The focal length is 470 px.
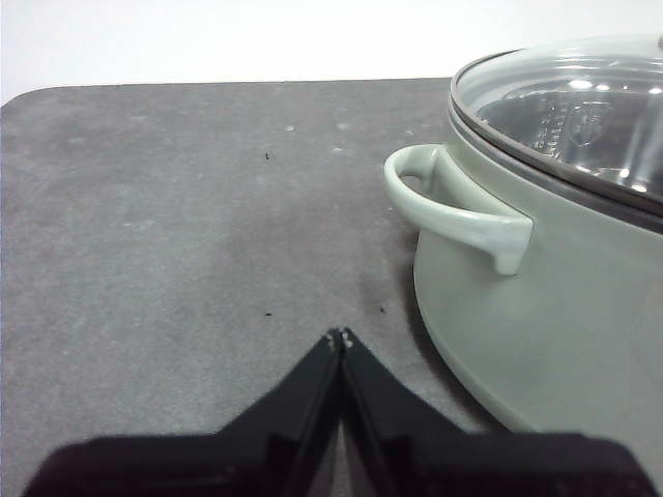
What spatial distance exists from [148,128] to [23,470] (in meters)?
0.433

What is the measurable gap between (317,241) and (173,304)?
0.391ft

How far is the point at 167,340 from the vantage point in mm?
283

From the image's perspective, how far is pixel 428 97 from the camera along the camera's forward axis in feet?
2.223

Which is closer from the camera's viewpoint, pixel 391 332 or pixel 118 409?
pixel 118 409

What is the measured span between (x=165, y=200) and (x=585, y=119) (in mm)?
338

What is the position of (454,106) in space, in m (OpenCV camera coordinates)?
(0.054, -0.067, 0.220)

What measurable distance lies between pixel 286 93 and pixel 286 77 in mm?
77

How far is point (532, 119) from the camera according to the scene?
0.967 feet

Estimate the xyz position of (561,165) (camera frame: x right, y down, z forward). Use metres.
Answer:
(0.074, -0.028, 0.158)

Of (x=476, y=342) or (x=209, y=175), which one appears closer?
(x=476, y=342)

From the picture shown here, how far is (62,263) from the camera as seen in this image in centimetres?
34.3

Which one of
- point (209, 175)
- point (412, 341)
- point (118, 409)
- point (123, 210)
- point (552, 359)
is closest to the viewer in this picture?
point (552, 359)

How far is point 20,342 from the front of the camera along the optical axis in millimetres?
280

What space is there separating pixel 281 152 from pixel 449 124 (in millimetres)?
316

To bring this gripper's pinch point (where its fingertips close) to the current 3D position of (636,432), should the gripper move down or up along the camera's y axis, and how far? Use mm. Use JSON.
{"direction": "down", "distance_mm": 39}

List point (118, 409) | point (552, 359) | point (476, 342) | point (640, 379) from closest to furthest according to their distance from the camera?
1. point (640, 379)
2. point (552, 359)
3. point (476, 342)
4. point (118, 409)

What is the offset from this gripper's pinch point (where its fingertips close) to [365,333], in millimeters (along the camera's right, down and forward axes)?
(16, 26, 158)

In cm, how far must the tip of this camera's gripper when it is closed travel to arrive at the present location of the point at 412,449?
7.8

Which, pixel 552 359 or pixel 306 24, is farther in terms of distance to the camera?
pixel 306 24

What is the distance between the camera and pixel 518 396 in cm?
20.4

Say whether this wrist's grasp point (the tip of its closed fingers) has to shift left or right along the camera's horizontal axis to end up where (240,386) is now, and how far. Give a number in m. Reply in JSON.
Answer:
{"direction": "left", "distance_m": 0.053}

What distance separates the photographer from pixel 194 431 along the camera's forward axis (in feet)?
0.767

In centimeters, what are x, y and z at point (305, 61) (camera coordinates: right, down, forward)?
(-5.4, -29.3, 73.7)

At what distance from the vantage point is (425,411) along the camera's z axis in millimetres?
86

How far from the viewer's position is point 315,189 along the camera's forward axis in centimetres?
44.4

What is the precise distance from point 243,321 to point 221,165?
0.237 meters
